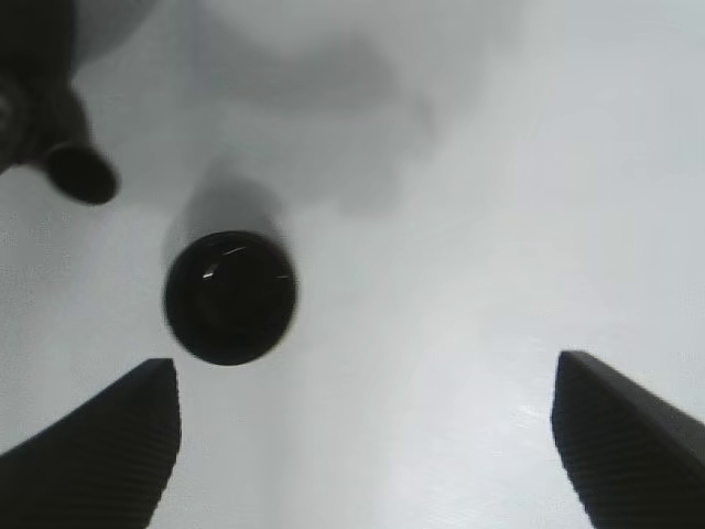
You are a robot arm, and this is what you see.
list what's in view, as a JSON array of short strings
["round black cup-like object", "dark object with a stubby cylindrical part at top left", "two dark gripper fingers", "pale surface"]
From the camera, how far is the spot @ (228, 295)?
25.2 centimeters
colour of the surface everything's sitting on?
Pale grey to white
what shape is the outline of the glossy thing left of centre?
Its outline is round, close to a circle.
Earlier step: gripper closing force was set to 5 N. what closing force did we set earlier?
5 N
